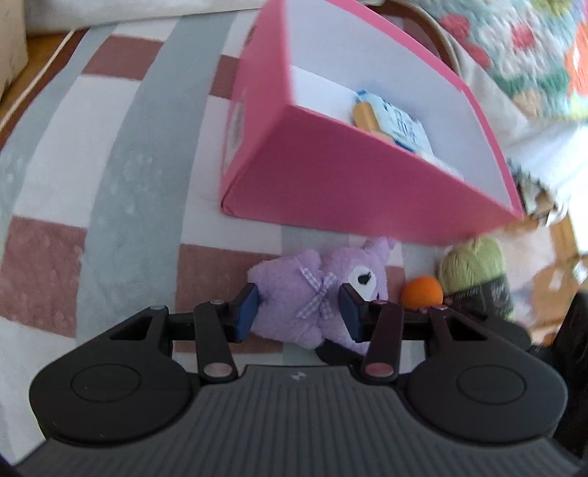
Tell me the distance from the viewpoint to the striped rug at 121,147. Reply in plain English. The camera is separated from the striped rug at 121,147 by 162 mm.
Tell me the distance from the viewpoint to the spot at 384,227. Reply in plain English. The camera is separated from the spot at 384,227 by 221 mm.
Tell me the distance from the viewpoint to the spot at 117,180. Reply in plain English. The camera is separated from the spot at 117,180 by 155 mm.
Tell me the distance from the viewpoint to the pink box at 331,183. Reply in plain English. The camera is separated from the pink box at 331,183 by 148 mm.
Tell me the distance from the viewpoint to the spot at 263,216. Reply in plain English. The camera is separated from the spot at 263,216 by 190 mm.
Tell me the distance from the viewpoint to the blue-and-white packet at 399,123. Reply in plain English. The camera is separated from the blue-and-white packet at 399,123 by 300 mm.
